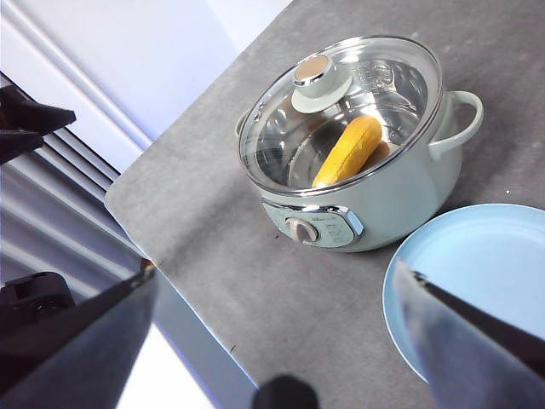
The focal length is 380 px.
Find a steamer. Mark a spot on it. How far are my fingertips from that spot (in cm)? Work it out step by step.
Where the fingertips would meet: at (278, 277), depth ≈ 13.4 cm
Steamer: at (358, 205), depth ≈ 38.2 cm
Forward = object depth - fingertip depth = 38.2 - 13.4 = 24.8 cm
Right of the fingertips ≈ 7.9 cm
Down from the fingertips ≈ -2.3 cm
Total distance = √(forward² + right² + down²) = √(24.8² + 7.9² + (-2.3)²) = 26.1 cm
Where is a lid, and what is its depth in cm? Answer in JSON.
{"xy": [341, 112], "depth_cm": 52.3}
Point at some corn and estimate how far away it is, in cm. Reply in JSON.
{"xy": [347, 151], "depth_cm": 45.5}
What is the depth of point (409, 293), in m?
0.121
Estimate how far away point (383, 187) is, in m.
0.372
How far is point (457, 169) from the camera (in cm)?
42.3
